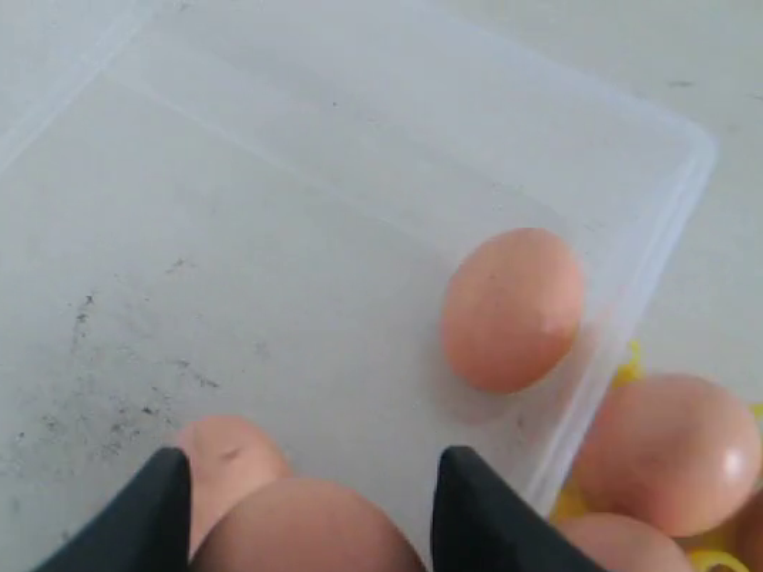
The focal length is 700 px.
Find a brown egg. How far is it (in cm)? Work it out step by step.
Pixel: (513, 306)
Opposite edges: (498, 392), (526, 228)
Size in pixels = √((526 − 498)² + (392 − 228)²) = 166 px
Real size ≈ 5.4 cm
Distance = focal length × real size / size in pixels = 700 × 5.4 / 166 = 22.8 cm
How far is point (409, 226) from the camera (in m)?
0.27
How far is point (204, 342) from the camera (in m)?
0.25
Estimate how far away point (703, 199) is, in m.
0.28
